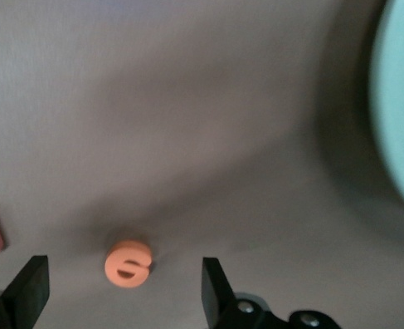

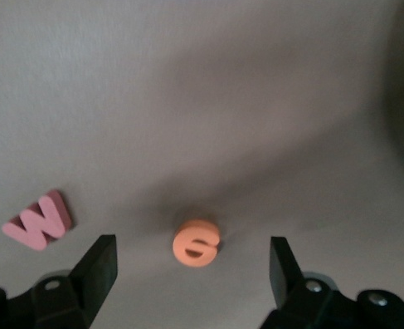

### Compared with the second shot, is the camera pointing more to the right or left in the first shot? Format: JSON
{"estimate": "right"}

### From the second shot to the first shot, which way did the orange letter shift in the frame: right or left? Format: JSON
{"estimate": "left"}

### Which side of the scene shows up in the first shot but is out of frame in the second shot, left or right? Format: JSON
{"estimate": "right"}

